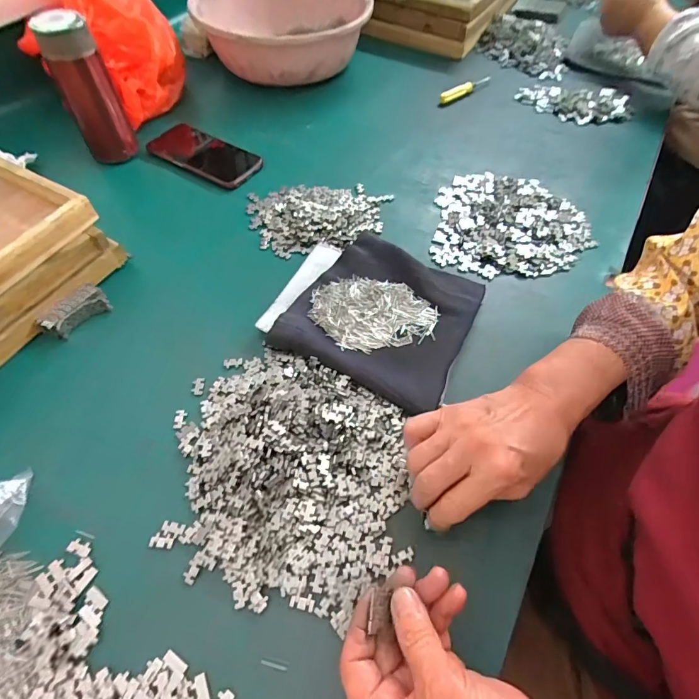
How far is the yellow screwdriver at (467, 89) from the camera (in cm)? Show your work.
Edges: (439, 101), (490, 78)
Real span parallel to the image plane ≈ 9.6 cm
Span in the image = sqrt((490 - 439)^2 + (101 - 78)^2) = 56 px
Focal length ≈ 420 px
Distance = focal length * real span / span in the image = 420 * 9.6 / 56 = 72.0 cm
